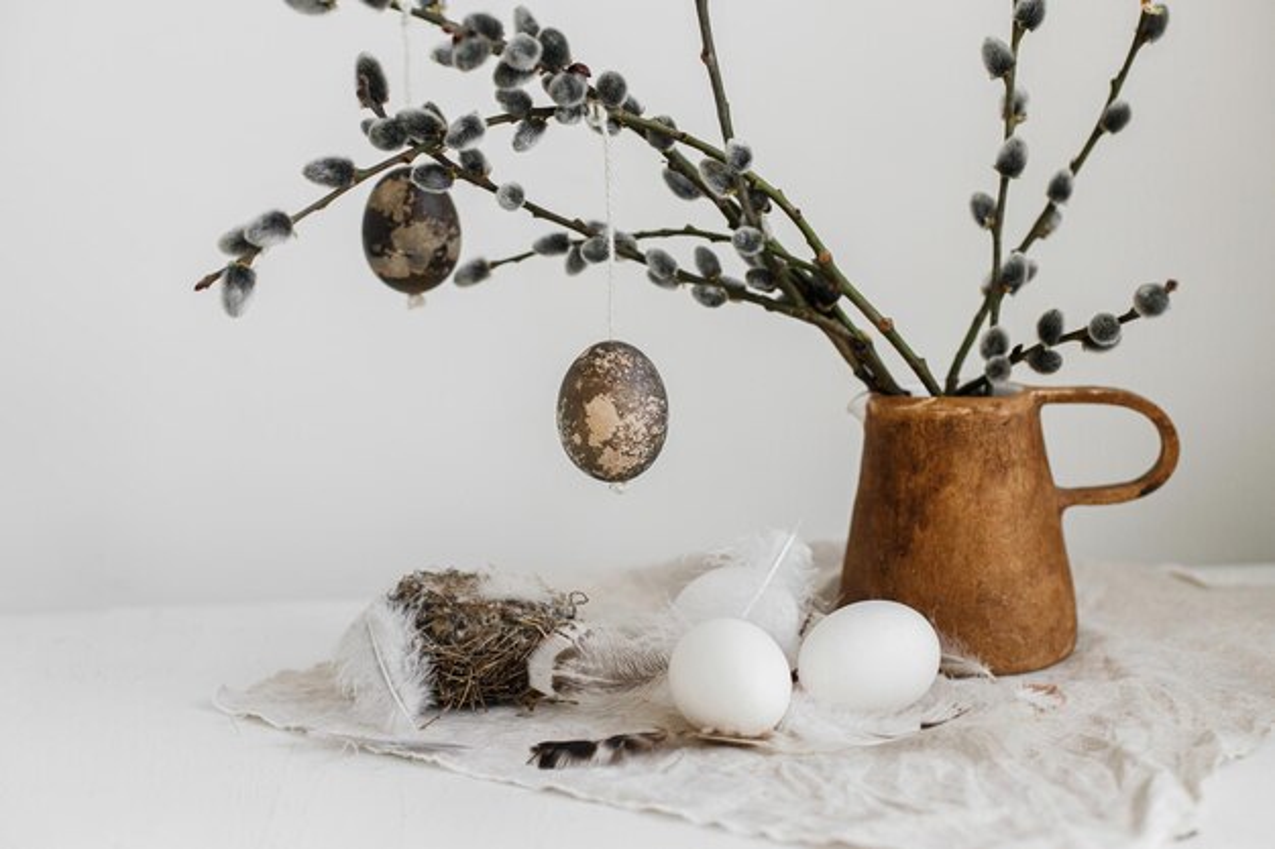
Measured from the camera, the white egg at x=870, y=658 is 82.5 cm away.
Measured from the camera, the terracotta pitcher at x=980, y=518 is 88.3 cm away.
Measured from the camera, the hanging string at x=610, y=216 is 81.9 cm away.
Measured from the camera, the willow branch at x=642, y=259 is 87.2 cm away.
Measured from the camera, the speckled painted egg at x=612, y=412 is 81.7 cm away.
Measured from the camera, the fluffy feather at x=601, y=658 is 86.5 cm away.
